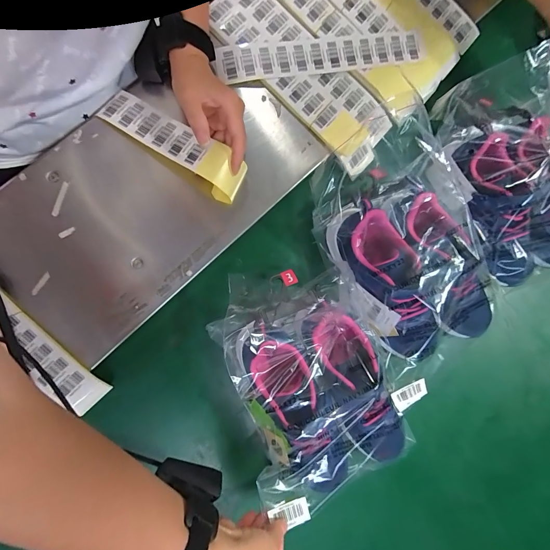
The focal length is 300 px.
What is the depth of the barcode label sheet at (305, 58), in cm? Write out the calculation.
Endpoints: (214, 67), (420, 45)
True span ≈ 30.1 cm
Apparent span = sqrt((420 - 214)^2 + (67 - 45)^2) = 207 px
Depth = focal length * true span / apparent span = 300 * 30.1 / 207 = 43.6 cm
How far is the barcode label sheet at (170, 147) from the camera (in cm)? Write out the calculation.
Endpoints: (113, 97), (240, 186)
True span ≈ 20.0 cm
Apparent span = sqrt((240 - 113)^2 + (186 - 97)^2) = 155 px
Depth = focal length * true span / apparent span = 300 * 20.0 / 155 = 38.7 cm
